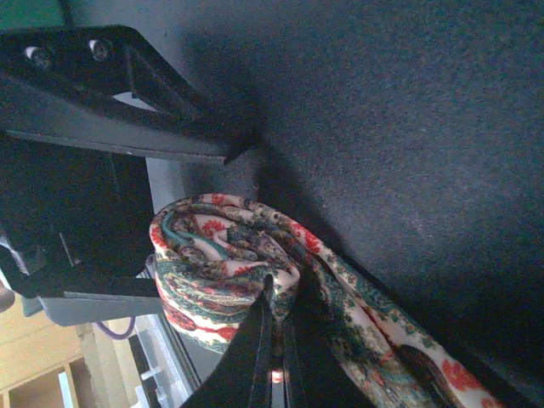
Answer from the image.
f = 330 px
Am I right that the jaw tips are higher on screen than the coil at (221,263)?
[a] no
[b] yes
[a] no
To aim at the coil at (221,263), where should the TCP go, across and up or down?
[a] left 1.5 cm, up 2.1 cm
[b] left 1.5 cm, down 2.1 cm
[a] left 1.5 cm, up 2.1 cm
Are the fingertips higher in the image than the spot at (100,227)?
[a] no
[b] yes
[a] no
